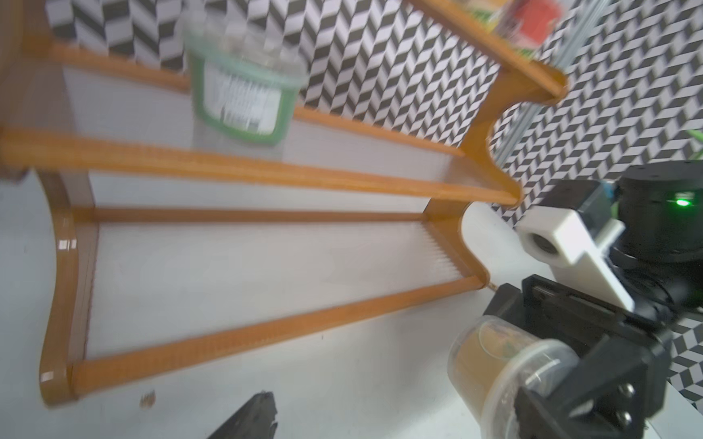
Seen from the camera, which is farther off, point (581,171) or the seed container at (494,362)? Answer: point (581,171)
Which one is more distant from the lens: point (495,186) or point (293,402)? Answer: point (495,186)
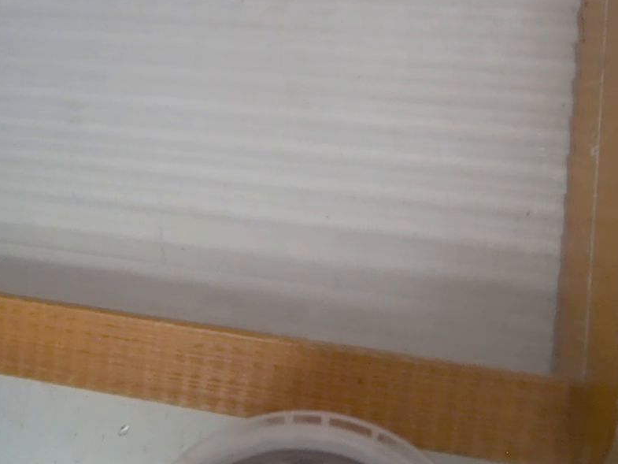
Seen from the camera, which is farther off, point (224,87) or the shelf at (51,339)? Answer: point (224,87)
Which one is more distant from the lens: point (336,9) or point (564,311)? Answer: point (336,9)
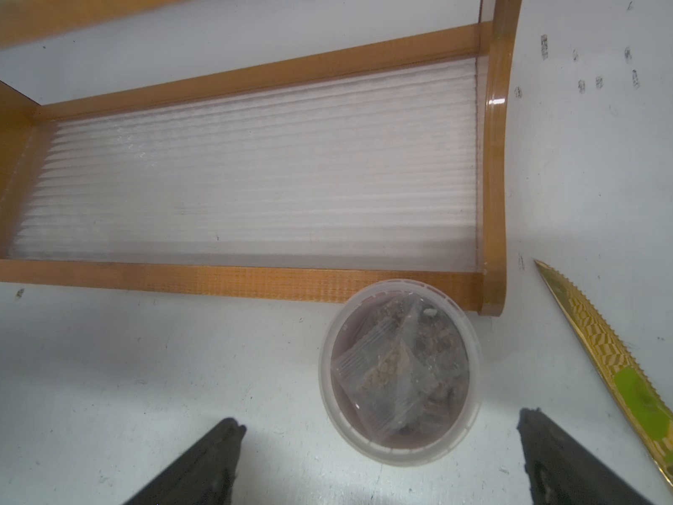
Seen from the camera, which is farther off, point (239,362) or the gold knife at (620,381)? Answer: point (239,362)
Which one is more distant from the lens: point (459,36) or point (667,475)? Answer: point (459,36)
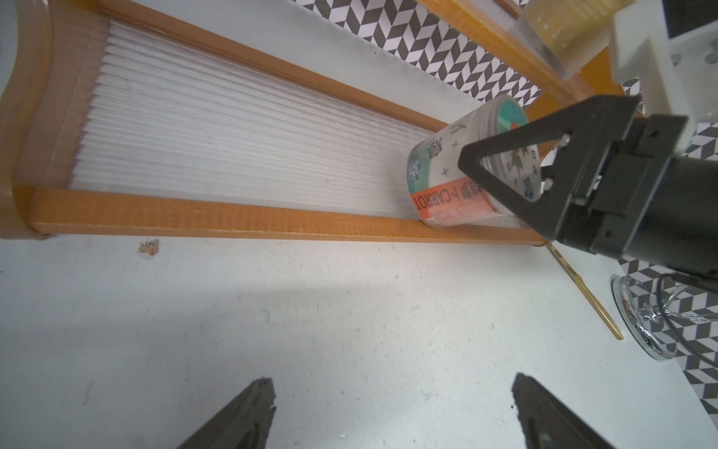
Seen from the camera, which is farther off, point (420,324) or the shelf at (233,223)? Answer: point (420,324)
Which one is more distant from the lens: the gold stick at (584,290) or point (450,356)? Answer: gold stick at (584,290)
